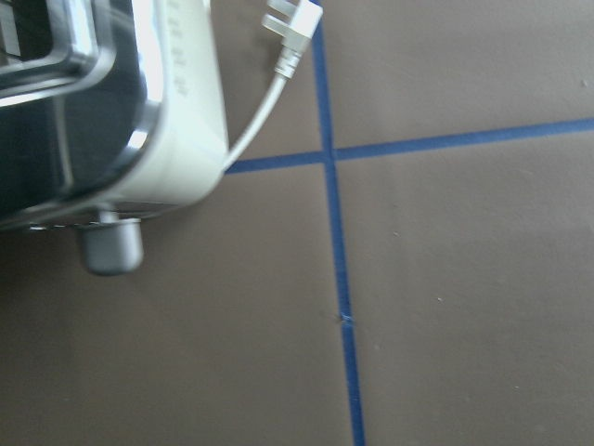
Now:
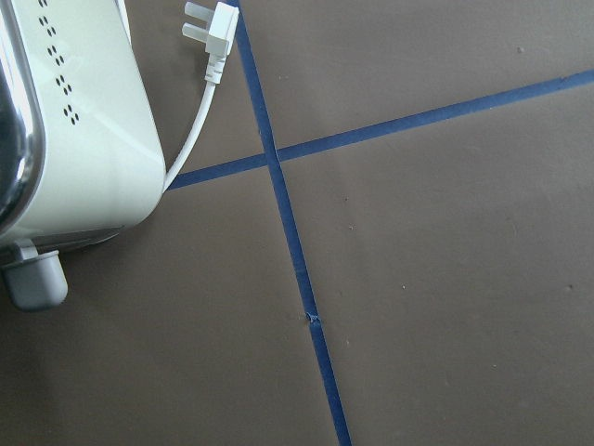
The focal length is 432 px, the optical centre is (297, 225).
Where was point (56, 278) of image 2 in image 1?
[132, 244]
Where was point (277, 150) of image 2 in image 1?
[335, 149]
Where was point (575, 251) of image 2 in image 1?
out of view
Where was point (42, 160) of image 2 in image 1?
[159, 129]
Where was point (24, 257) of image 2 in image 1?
[106, 220]
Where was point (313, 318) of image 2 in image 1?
[345, 318]
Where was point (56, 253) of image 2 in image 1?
[135, 220]
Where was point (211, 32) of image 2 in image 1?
[292, 27]
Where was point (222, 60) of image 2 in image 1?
[297, 55]
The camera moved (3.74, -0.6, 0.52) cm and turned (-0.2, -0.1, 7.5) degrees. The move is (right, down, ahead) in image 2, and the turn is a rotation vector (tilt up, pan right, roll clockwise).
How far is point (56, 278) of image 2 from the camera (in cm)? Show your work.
In image 1: (132, 244)
Lens distortion: small
With the camera's turn undone = (132, 244) rotated by (0.2, 0.1, -7.5) degrees = (137, 264)
Parallax in x = 137 - 56 = 81 px
Pixels from centre = 137 - 297 = -160 px
Depth = (focal length * move right - pixels from centre * move ahead) / parallax = (432 * 3.74 - (-160) * 0.52) / 81 = (1615.68 - (-83.2)) / 81 = 1698.88 / 81 = 21.0 cm
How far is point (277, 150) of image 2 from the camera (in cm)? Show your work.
In image 1: (335, 149)
Lens distortion: small
With the camera's turn undone = (335, 149) rotated by (0.2, 0.1, -7.5) degrees = (325, 143)
Parallax in x = 325 - 277 = 48 px
Pixels from centre = 325 - 297 = 28 px
Depth = (focal length * move right - pixels from centre * move ahead) / parallax = (432 * 3.74 - 28 * 0.52) / 48 = (1615.68 - 14.56) / 48 = 1601.12 / 48 = 33.4 cm
